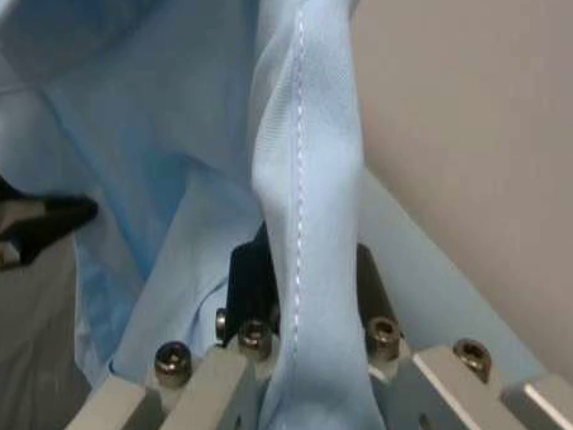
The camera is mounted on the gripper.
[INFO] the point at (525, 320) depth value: 60 centimetres
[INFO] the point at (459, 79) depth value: 56 centimetres
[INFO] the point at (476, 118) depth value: 57 centimetres
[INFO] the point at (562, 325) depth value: 57 centimetres
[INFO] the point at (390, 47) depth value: 61 centimetres
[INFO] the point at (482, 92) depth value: 55 centimetres
